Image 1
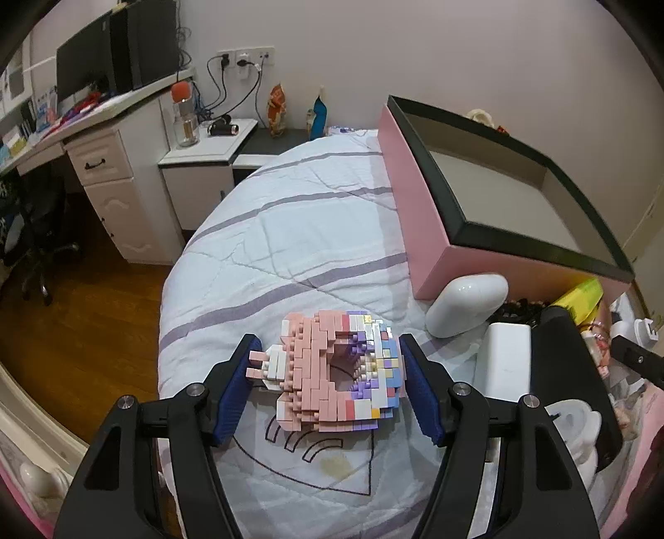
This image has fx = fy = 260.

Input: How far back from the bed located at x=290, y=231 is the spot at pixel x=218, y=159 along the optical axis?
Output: 22.9 inches
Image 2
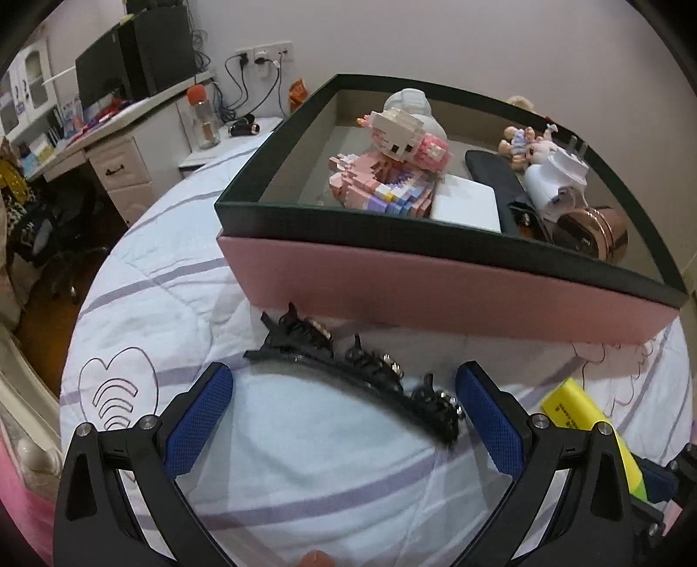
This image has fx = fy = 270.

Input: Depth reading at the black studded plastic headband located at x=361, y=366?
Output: 3.9 inches
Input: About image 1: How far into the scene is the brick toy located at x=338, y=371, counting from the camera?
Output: 4.3 inches
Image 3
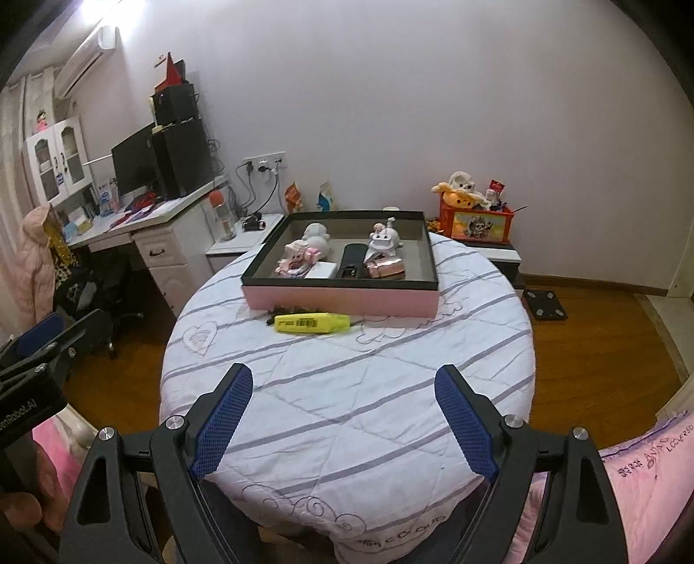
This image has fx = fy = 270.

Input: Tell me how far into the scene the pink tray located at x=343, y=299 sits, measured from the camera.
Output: 14.3 inches
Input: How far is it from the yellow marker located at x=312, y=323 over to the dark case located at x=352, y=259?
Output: 6.1 inches
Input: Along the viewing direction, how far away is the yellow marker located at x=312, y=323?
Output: 13.9 inches
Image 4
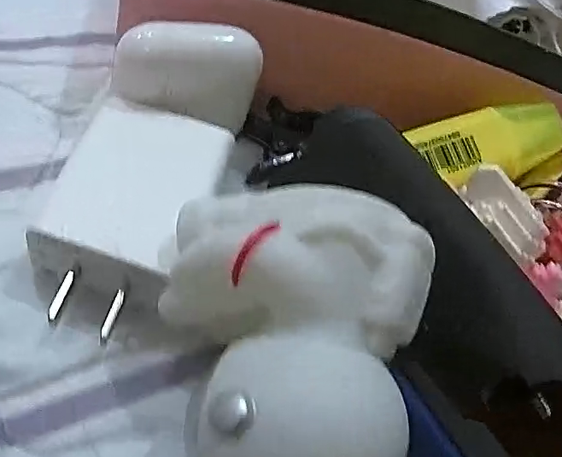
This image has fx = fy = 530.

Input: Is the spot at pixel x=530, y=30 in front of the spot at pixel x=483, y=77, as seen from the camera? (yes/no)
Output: no
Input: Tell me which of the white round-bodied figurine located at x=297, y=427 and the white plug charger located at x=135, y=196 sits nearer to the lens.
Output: the white round-bodied figurine
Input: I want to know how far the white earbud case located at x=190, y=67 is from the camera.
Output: 5.4 inches
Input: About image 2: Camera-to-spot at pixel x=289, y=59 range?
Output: 29.6 inches
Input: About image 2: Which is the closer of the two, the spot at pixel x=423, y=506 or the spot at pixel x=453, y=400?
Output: the spot at pixel x=423, y=506
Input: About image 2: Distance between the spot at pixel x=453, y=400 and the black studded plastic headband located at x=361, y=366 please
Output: 1.6 inches
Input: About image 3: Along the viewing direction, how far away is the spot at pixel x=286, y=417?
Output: 10.3 inches
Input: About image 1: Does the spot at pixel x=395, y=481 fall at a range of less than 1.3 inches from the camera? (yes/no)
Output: no
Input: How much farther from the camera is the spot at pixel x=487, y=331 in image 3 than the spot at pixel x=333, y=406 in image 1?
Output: 9.3 inches
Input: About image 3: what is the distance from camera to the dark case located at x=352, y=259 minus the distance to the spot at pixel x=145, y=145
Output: -22.4 inches
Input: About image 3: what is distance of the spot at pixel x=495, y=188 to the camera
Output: 42.4 inches
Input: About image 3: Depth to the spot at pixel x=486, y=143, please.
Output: 39.6 inches
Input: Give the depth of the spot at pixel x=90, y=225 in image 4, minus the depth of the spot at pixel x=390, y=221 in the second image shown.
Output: 1.5 inches
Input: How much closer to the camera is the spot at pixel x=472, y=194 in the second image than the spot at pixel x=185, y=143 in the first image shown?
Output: 25.1 inches
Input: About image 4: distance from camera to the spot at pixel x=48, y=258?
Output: 4.5 inches
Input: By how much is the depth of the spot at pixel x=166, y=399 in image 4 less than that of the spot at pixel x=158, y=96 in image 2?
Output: 17.8 inches
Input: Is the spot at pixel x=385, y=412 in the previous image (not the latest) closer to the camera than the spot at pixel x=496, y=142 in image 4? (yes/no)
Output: no
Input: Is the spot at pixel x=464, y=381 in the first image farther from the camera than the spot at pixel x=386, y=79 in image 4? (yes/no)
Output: no
